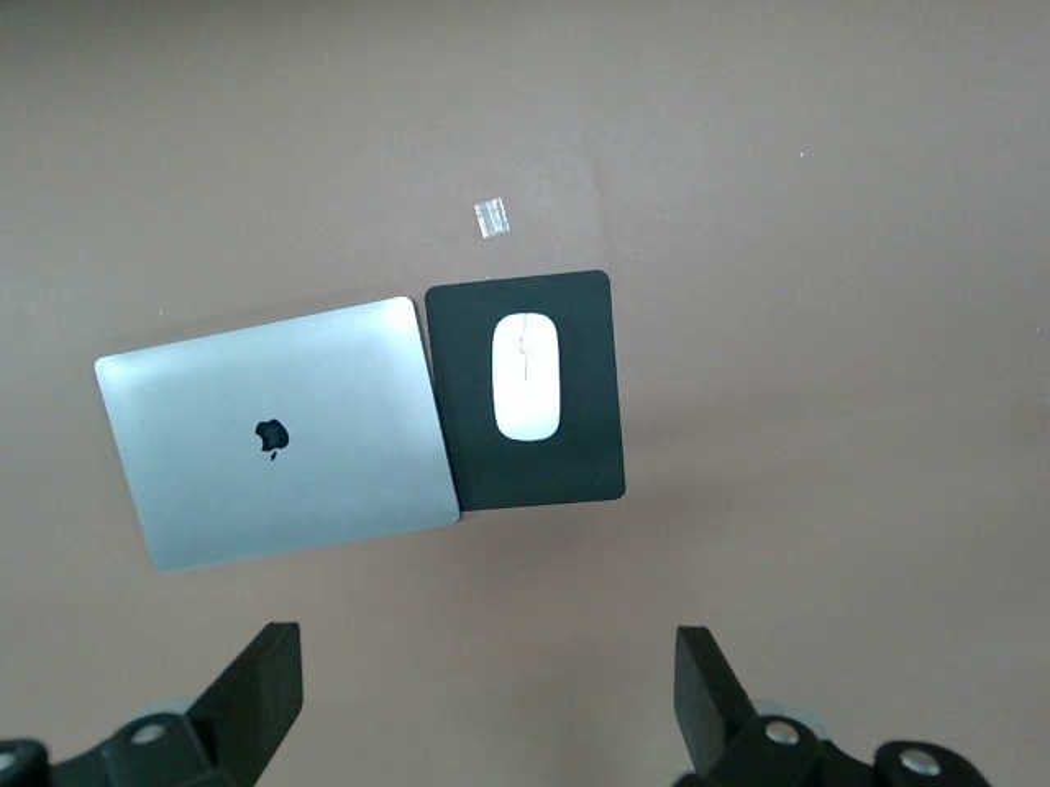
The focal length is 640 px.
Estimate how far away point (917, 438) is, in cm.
55.9
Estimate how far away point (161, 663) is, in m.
0.635
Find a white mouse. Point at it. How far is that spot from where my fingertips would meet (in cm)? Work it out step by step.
Where the fingertips would meet: at (490, 640), depth ≈ 16.4 cm
White mouse: at (527, 376), depth ≈ 56.0 cm
Forward = object depth - fingertip depth = 56.0 - 16.4 = 39.6 cm
Right of the fingertips ≈ 0.8 cm
Down from the fingertips ≈ -8.4 cm
Straight-line distance = √(forward² + right² + down²) = √(39.6² + 0.8² + (-8.4)²) = 40.5 cm
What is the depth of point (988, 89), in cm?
51.0
